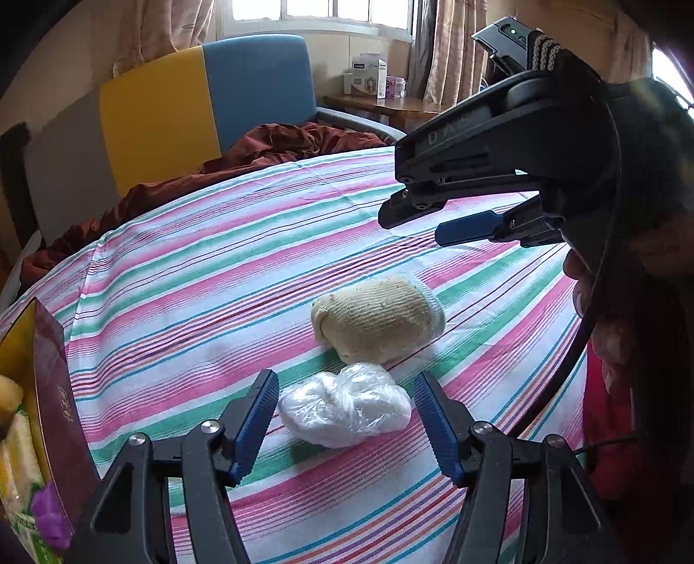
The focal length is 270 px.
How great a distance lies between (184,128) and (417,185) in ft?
2.864

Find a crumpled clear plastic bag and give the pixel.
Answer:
(345, 406)

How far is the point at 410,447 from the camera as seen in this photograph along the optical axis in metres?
0.134

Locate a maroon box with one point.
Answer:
[52, 412]

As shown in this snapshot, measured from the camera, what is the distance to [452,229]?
17.7cm

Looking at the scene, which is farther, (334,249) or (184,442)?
(334,249)

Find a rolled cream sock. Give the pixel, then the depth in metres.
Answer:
(378,319), 0.145 metres

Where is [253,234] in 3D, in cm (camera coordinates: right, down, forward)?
(-9.6, -7.3, 26.3)

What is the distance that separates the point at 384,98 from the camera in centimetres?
98.1

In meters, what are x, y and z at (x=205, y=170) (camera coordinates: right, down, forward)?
(-0.313, -0.300, 0.486)

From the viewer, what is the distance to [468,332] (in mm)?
187

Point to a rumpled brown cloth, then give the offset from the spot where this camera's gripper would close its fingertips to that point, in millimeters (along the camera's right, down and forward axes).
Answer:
(278, 143), offset (-151, -397, 382)

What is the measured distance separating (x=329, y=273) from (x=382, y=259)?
5.2cm

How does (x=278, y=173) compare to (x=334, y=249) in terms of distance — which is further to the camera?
(x=278, y=173)

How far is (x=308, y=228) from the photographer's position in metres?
0.271

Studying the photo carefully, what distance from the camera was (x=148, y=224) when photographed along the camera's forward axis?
11.09 inches

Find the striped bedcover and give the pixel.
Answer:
(195, 278)

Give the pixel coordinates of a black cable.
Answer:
(581,347)

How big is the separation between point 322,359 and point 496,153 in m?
0.151

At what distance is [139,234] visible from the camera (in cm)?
26.6

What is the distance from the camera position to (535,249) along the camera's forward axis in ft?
0.877

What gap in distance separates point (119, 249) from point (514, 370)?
1.479ft
